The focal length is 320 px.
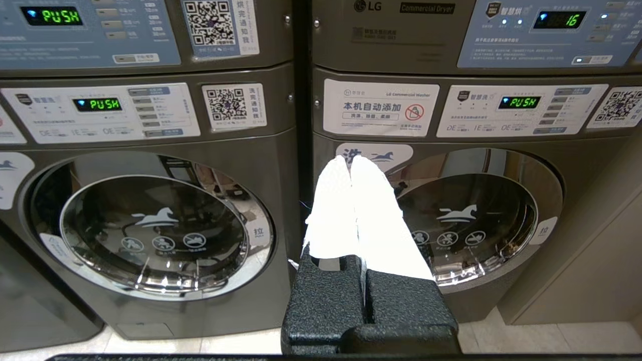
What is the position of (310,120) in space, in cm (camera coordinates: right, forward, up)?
(-2.2, 67.4, 12.9)

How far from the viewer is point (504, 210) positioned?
2.615 feet

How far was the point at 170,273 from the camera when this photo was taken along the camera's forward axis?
906mm

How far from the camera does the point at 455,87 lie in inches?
21.36

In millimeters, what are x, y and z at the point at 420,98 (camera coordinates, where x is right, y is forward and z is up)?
(172, 558, 147)

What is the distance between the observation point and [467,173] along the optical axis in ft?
2.263

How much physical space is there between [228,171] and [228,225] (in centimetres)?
18.8

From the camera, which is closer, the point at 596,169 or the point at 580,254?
the point at 596,169

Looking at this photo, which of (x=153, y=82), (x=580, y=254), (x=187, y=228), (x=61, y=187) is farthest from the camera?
(x=580, y=254)

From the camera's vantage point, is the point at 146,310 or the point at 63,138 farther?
the point at 146,310

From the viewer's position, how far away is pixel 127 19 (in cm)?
45.5

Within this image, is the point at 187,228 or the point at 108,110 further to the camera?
the point at 187,228

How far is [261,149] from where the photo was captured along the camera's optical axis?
65.3cm

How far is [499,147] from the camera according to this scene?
25.22 inches

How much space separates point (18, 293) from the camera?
3.043 ft

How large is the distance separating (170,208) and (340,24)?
547mm

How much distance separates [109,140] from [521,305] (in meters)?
1.379

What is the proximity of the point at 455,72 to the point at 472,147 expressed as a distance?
175 millimetres

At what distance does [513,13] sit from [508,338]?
1236 mm

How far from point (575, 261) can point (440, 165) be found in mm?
681

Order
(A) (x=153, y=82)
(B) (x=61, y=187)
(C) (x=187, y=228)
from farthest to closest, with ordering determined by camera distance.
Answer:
(C) (x=187, y=228), (B) (x=61, y=187), (A) (x=153, y=82)

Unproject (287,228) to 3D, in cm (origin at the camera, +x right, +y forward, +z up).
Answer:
(-8.7, 84.8, -11.9)

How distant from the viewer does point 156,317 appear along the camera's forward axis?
104.4 centimetres
